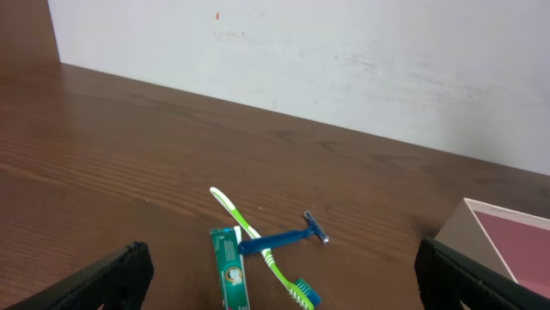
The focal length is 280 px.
How far away does the surface at column 531, row 176 sit from the point where this was shot, in millimetres?

593 mm.

So how far away from us is the surface at column 192, row 129 in this picture, in millimetres?

491 mm.

What's the depth to the surface at column 313, row 269, in millimetres?

294 mm.

How far back from the lens is the surface at column 163, row 136, in millimetres?

454 mm.

The surface at column 537, row 218 from the surface at column 388, row 275, distance, in millimetres?

162 mm.

Which one is deeper in the image, the surface at column 522, row 295 or the surface at column 388, row 275?

The surface at column 388, row 275.

